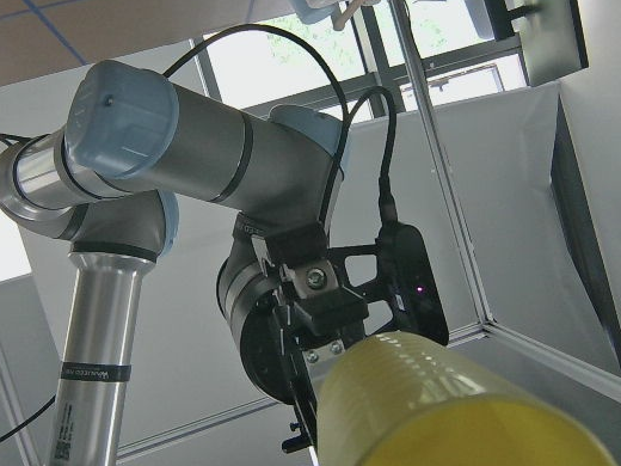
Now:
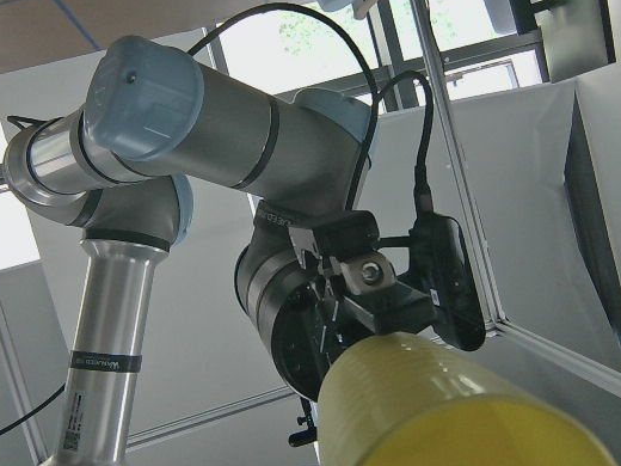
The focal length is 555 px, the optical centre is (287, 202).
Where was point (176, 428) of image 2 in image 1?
[168, 437]
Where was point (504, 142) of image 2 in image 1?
[491, 146]
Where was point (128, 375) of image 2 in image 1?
[117, 385]
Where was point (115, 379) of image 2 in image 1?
[105, 389]
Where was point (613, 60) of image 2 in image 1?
[585, 65]
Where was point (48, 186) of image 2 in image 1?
[34, 202]
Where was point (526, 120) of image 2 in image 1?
[511, 123]
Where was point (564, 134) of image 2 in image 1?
[549, 136]
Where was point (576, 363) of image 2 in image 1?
[561, 362]
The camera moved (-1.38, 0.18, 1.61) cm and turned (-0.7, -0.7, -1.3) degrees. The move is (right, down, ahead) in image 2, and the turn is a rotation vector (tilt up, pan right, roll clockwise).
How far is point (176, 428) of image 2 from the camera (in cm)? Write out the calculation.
Same point in image 1: (168, 437)
Lens distortion: small
Corrected for the turn = (168, 437) rotated by (0.7, 0.7, 1.3) degrees = (170, 426)
Disparity in x = 170 - 176 = -6 px, too small to triangulate
Estimated depth ≈ 126.2 cm
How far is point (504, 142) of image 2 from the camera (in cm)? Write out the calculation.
Same point in image 1: (491, 146)
Lens distortion: small
Corrected for the turn = (491, 146) rotated by (0.7, 0.7, 1.3) degrees = (500, 144)
Disparity in x = 500 - 504 = -4 px, too small to triangulate
Estimated depth ≈ 282.6 cm
